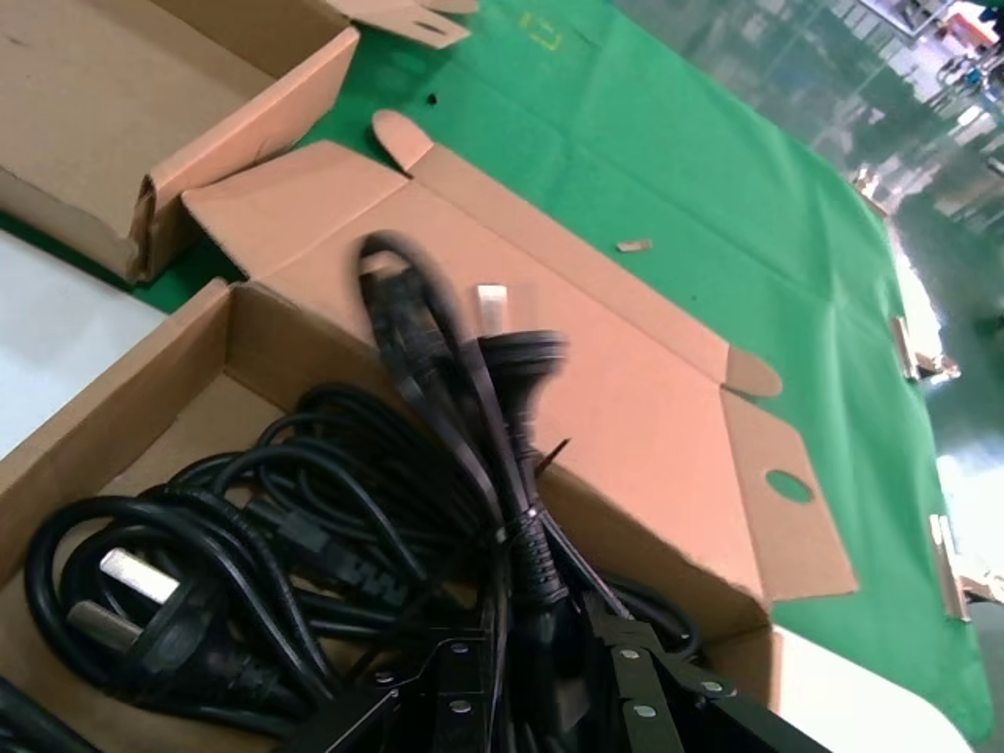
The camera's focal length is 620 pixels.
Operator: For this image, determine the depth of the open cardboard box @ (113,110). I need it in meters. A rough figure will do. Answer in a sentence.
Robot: The camera is 0.29 m from the open cardboard box @ (113,110).
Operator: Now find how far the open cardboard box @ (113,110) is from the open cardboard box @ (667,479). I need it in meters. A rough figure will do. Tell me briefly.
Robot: Approximately 0.31 m.
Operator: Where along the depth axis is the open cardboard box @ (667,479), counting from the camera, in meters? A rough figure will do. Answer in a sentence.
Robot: It's roughly 0.27 m from the lens.
